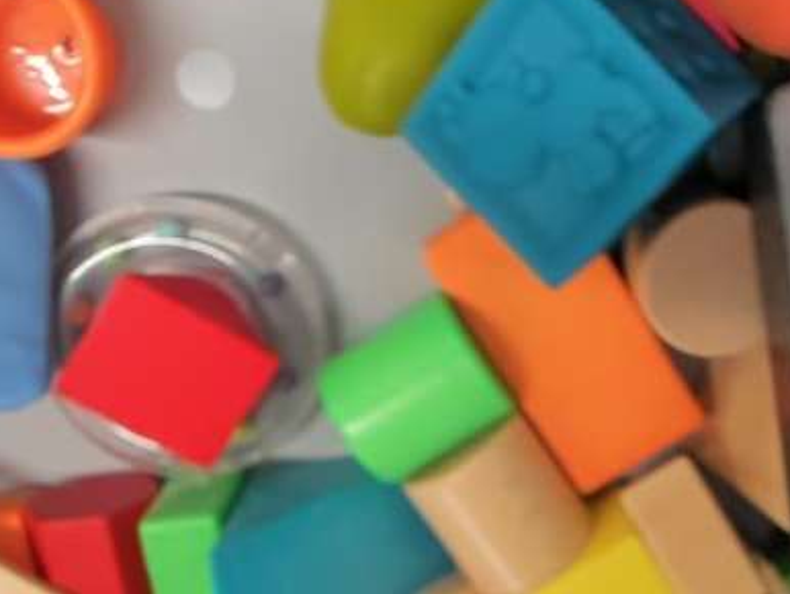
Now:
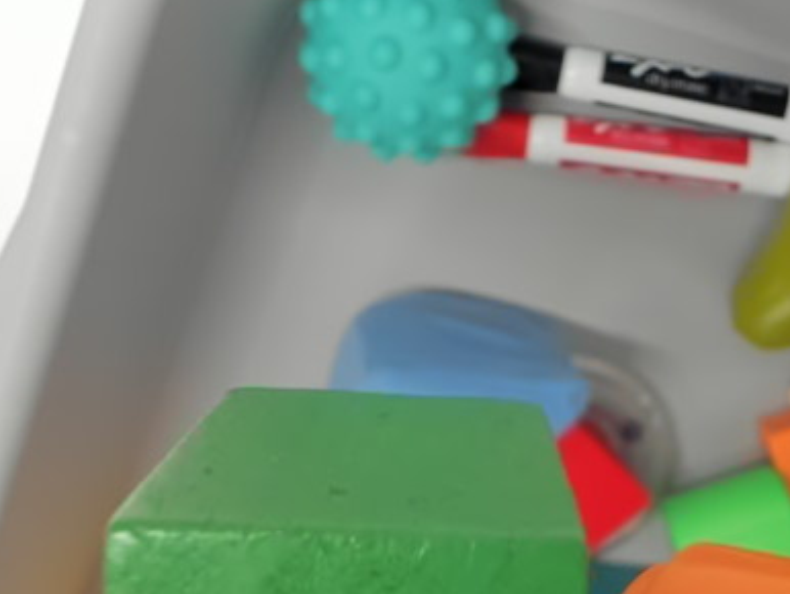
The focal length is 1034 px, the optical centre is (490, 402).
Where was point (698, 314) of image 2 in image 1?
[297, 111]
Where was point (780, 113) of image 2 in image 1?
out of view
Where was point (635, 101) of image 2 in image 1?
out of view
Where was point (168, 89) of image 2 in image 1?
out of view
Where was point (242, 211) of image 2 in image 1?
out of view
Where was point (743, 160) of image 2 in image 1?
out of view
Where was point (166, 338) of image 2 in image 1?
out of view
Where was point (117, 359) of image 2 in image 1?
out of view
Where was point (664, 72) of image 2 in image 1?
out of view
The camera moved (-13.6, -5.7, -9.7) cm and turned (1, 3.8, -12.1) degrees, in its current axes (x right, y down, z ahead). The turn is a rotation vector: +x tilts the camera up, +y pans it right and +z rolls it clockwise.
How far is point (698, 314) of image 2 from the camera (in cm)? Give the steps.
Match in image 1: (297, 111)
Lens distortion: small
Corrected for the turn = (297, 111) rotated by (-1, -3.8, 12.1) degrees = (291, 85)
Parallax in x = 291 - 698 = -407 px
Pixels from centre = 291 - 490 = -199 px
Depth = (focal length × move right - pixels from centre × move ahead) / parallax = (1034 × (-13.6) - (-199) × (-9.7)) / (-407) = (-14062.4 - 1930.3) / (-407) = -15992.7 / (-407) = 39.3 cm
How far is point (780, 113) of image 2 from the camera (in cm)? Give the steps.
Match in image 1: out of view, so can't triangulate
Depth by eye ≈ 35.7 cm
